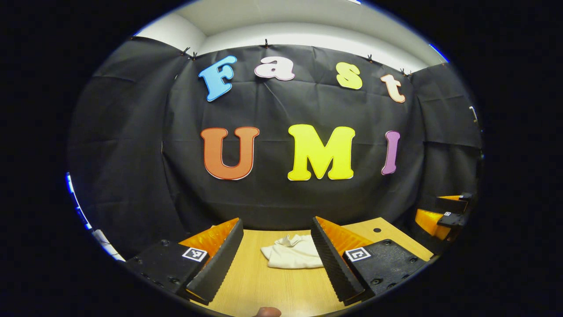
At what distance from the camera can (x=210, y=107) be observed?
0.605 metres

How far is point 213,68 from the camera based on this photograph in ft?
1.908

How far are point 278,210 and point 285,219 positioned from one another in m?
0.071

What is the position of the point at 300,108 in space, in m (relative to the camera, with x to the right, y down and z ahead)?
(0.093, -0.272, 0.603)

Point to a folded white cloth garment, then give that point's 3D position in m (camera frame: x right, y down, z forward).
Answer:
(292,257), at (0.047, 0.421, 0.419)

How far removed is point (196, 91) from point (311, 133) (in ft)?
2.186

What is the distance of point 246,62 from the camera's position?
23.18 inches

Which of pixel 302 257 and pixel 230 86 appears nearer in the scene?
pixel 302 257

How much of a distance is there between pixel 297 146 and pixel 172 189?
68.8 centimetres

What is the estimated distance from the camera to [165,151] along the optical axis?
1.789ft

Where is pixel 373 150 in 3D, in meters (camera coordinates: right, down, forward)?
(0.472, -0.059, 0.600)

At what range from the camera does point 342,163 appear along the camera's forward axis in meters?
0.595

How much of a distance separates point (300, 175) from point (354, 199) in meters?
0.327

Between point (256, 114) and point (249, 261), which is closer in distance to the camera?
point (249, 261)

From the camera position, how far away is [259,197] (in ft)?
2.082

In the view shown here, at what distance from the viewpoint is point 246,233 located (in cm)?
60.8

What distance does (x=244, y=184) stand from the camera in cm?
63.4

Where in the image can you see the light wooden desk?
(281, 286)
